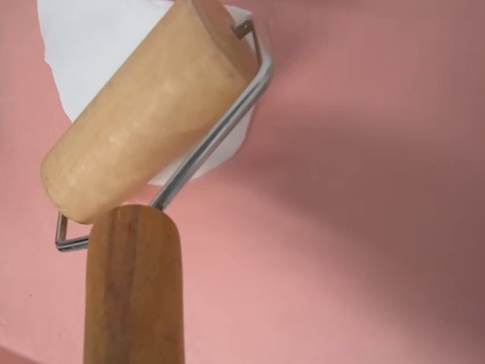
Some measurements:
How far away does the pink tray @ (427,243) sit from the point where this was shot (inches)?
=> about 5.4 in
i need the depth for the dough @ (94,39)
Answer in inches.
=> about 7.5 in
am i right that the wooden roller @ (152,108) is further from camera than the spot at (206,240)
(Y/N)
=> N
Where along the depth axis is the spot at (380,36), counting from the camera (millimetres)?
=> about 144 mm
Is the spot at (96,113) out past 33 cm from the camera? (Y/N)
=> N
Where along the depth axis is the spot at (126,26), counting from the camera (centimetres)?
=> about 18.3 cm
